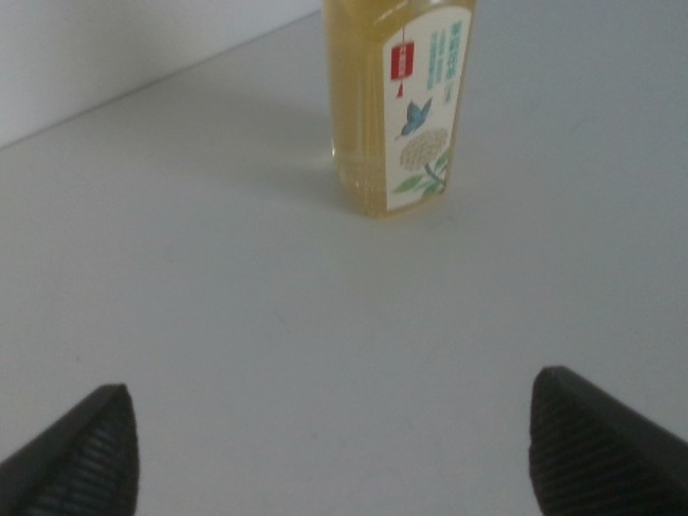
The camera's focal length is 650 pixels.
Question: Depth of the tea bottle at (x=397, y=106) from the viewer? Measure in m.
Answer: Its depth is about 0.311 metres.

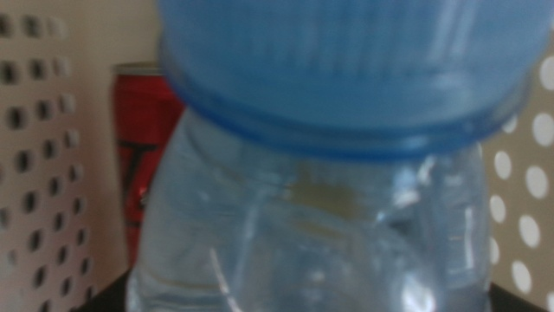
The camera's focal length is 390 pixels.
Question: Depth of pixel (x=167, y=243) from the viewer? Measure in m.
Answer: Its depth is about 0.105 metres.

